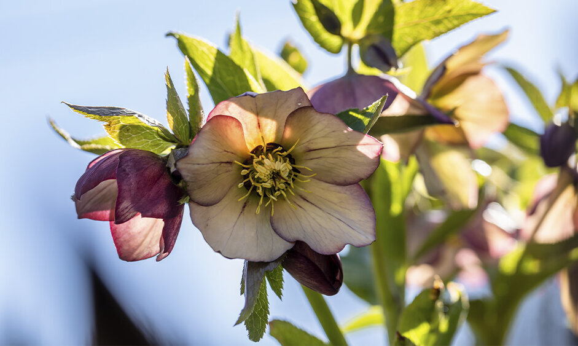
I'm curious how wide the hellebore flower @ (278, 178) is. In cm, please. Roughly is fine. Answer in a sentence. It measures about 7 cm.
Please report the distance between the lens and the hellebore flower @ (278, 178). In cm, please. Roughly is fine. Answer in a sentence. The depth is 31 cm.
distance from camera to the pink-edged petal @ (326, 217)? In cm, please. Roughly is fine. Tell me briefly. About 29 cm from the camera.
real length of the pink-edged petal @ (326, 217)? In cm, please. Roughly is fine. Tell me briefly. close to 4 cm
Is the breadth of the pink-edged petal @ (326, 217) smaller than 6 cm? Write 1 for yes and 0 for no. 1
